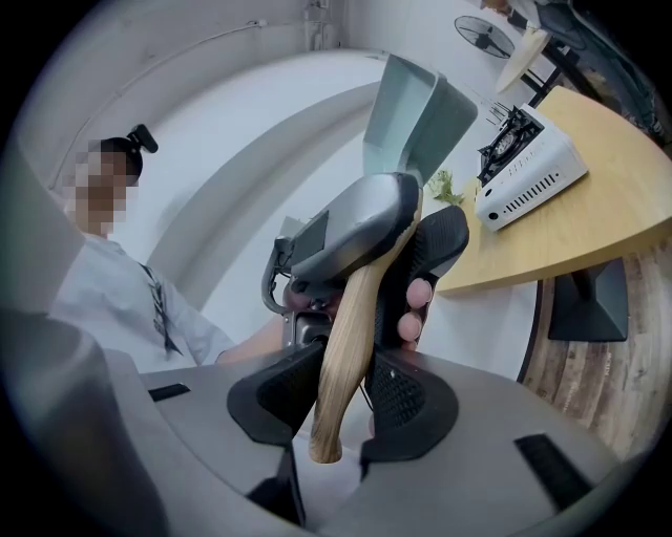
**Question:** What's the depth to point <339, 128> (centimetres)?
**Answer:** ~65 centimetres

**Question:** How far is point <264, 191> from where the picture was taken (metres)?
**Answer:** ~0.52 metres

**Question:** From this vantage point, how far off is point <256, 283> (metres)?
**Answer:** ~0.44 metres

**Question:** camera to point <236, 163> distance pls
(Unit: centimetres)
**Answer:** ~40 centimetres

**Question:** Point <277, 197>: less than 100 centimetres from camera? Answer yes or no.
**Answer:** yes

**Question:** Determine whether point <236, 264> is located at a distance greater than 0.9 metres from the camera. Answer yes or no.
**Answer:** no

